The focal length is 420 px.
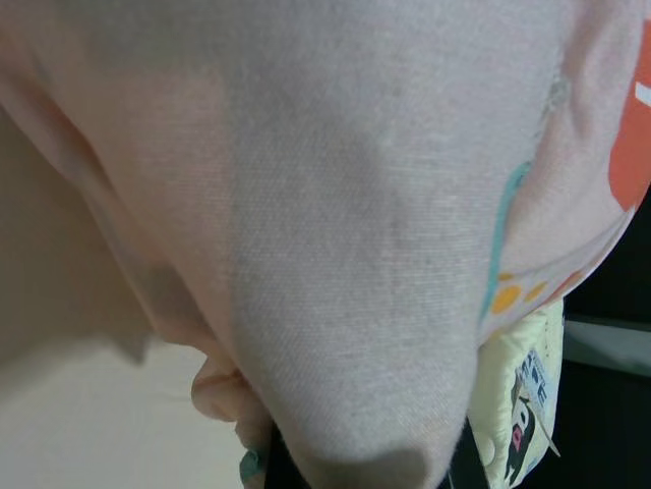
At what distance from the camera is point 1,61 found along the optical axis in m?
0.07

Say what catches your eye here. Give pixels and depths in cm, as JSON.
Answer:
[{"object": "pillow cloth", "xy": [345, 234], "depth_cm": 5.6}]

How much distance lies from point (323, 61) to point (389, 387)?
4.4cm

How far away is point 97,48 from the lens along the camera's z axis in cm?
5.5

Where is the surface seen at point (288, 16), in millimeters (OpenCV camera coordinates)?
(-5, -27, 50)

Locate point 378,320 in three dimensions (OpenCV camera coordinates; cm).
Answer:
(0.7, 1.0, 5.6)

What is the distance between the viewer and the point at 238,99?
2.11 inches

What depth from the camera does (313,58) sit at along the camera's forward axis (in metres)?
0.05

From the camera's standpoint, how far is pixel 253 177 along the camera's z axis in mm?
55

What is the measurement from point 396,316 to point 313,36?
0.123ft

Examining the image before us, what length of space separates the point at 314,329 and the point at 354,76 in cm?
3.4

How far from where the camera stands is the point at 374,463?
0.06m

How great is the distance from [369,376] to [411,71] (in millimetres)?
41

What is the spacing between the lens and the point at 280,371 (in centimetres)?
5.8

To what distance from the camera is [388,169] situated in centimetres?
5.4
